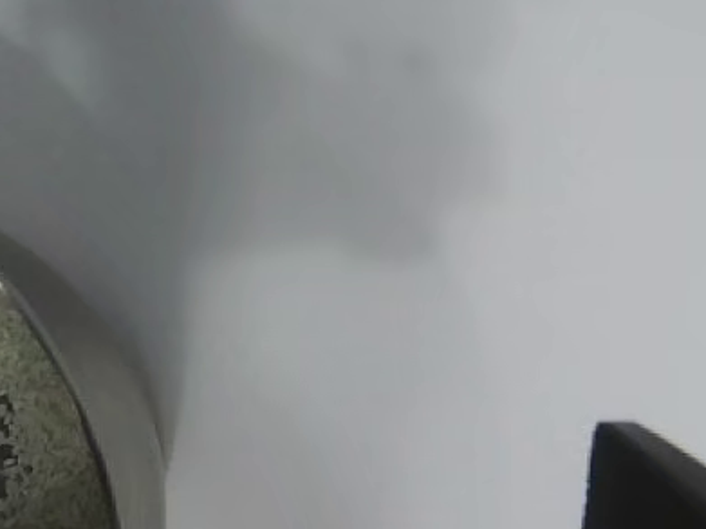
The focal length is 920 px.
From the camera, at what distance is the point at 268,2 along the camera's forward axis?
0.318 metres

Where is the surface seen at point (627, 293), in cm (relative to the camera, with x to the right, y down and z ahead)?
(8.5, 0.9, 29.9)

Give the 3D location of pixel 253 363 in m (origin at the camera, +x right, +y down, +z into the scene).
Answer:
(-0.034, 0.034, 0.316)

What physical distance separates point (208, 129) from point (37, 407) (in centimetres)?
11.3

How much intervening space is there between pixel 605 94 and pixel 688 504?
221 mm

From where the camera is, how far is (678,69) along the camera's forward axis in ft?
0.978

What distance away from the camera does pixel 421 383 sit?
0.308 meters

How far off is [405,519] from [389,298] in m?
0.072

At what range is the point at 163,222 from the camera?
322 mm

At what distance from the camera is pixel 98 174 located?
326mm

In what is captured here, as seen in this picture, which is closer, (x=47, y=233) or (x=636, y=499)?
(x=636, y=499)

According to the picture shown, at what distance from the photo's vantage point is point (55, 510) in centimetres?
30.7

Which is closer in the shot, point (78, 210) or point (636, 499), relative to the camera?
point (636, 499)

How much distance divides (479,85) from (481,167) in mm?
27

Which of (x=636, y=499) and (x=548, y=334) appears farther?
(x=548, y=334)

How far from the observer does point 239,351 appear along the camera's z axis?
317 mm

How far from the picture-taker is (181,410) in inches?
12.57

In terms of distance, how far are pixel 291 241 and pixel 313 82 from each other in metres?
0.055

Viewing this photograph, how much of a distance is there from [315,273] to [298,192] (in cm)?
2.8

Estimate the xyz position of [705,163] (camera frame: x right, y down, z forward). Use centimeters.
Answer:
(10.7, -3.1, 29.6)

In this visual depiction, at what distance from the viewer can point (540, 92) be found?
0.304 m
